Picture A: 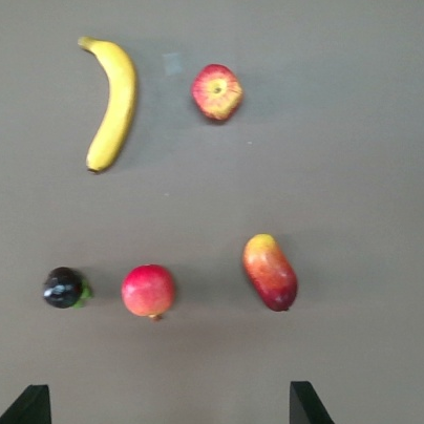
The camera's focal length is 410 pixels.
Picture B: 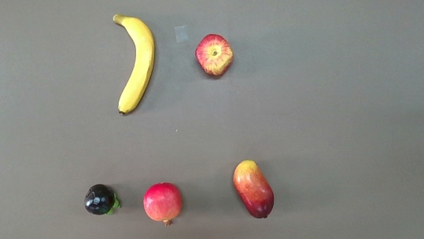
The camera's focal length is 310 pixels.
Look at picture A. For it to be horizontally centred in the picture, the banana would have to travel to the right.
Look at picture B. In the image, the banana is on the left.
